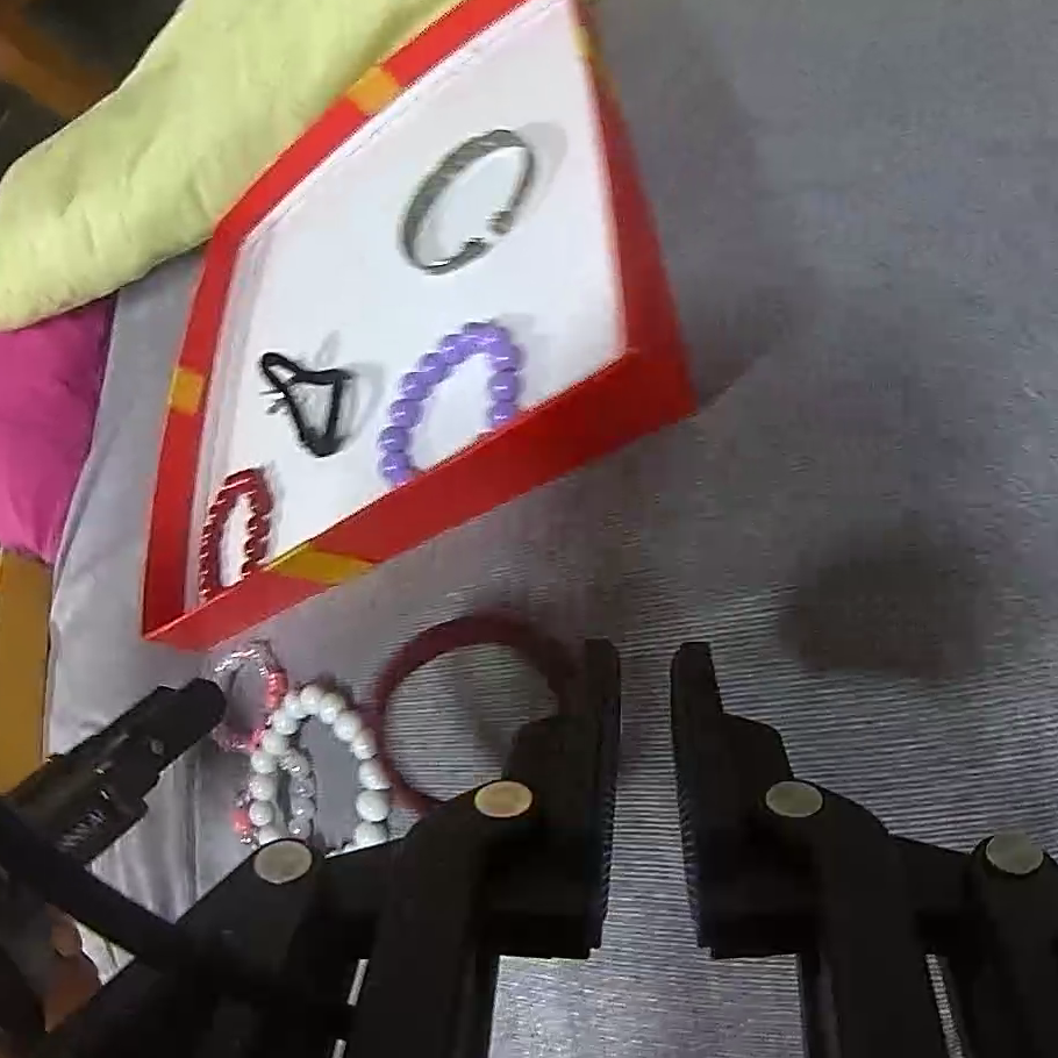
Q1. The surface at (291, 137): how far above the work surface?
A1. 2.7 cm

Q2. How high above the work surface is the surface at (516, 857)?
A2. 7.2 cm

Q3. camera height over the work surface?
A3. 14.0 cm

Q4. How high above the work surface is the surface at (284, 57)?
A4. 6.4 cm

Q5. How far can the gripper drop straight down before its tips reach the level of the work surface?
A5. 2.4 cm

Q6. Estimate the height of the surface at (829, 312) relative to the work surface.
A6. 0.0 cm

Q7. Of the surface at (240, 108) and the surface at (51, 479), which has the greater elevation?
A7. the surface at (240, 108)

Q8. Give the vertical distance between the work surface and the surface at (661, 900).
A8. 0.0 cm

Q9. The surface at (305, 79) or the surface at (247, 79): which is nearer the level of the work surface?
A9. the surface at (305, 79)

